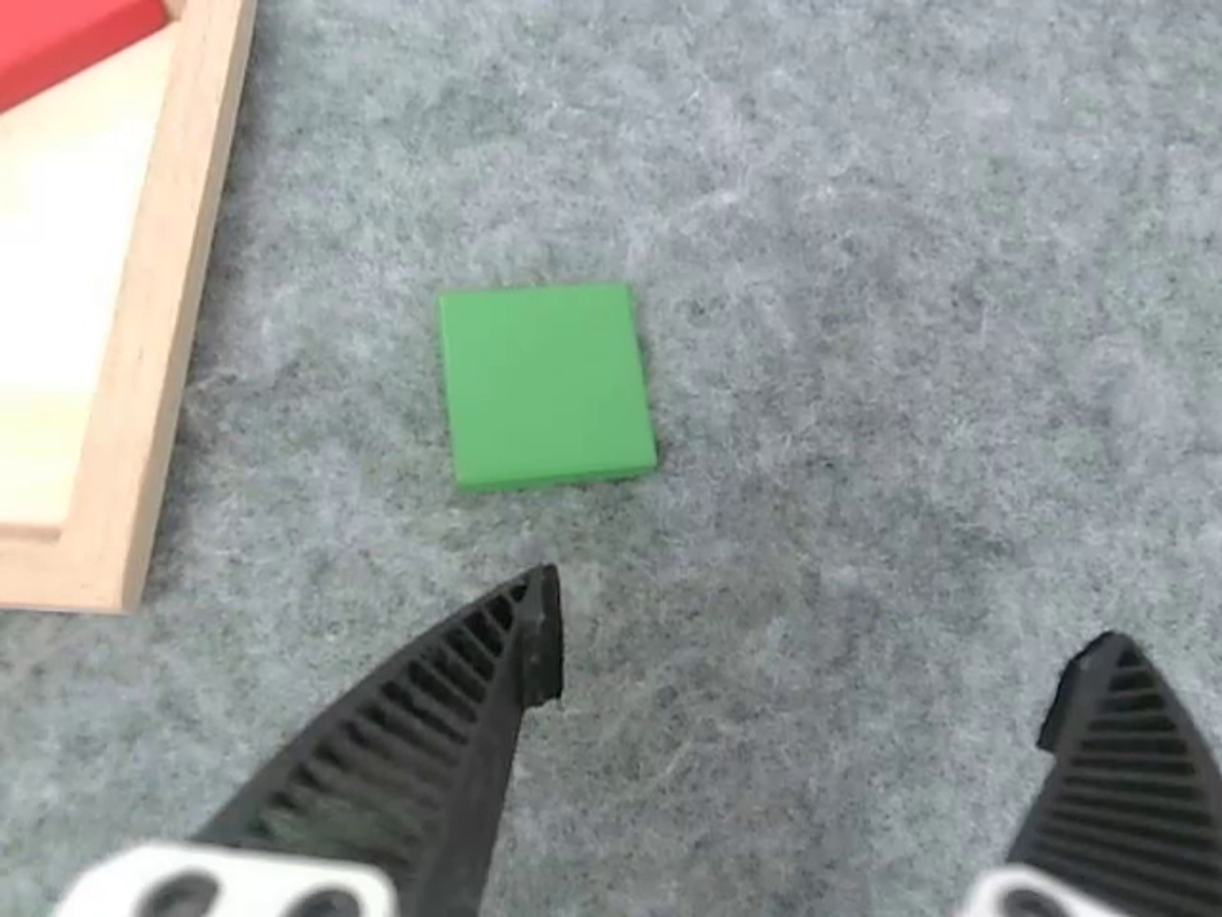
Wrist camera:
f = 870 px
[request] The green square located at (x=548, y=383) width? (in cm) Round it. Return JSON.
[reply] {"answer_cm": 4}
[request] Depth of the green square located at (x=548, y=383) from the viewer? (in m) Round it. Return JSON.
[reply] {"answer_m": 0.16}
